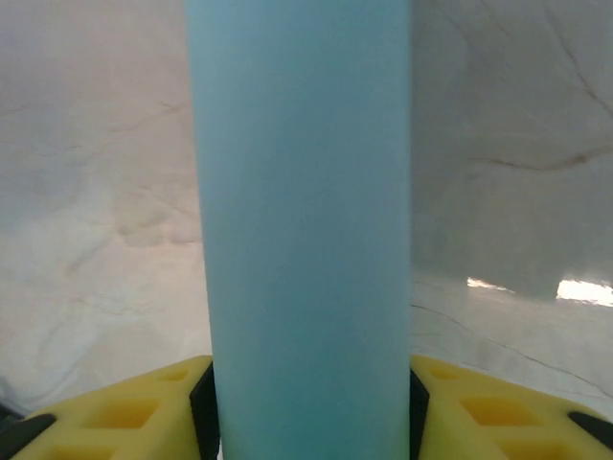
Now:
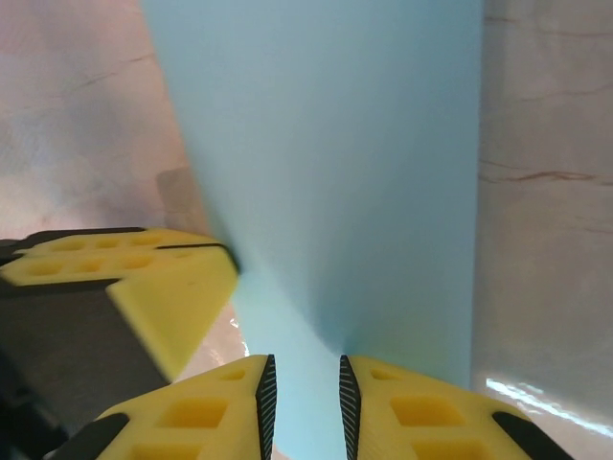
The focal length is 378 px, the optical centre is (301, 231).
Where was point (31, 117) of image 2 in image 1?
[78, 156]
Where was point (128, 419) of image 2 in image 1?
on the gripper
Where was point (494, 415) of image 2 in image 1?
on the gripper
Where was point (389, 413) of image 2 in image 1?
on the gripper
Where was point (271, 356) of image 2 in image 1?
on the gripper
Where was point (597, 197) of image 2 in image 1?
out of view
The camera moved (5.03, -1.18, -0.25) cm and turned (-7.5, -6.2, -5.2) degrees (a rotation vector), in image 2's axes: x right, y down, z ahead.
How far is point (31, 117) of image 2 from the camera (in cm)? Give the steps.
In image 1: (78, 156)
Lens distortion: small
Corrected for the turn = (78, 156) rotated by (7.5, 6.2, 5.2) degrees = (133, 91)
Parallax in x = 133 - 31 = 102 px
Pixels from centre = 133 - 301 = -168 px
Depth = (focal length * move right - pixels from centre * move ahead) / parallax = (378 * 5.03 - (-168) * (-0.25)) / 102 = (1901.34 - 42) / 102 = 1859.34 / 102 = 18.2 cm
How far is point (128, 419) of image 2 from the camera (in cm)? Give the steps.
In image 1: it moves with the camera, so can't triangulate
Estimated depth ~ 6.1 cm
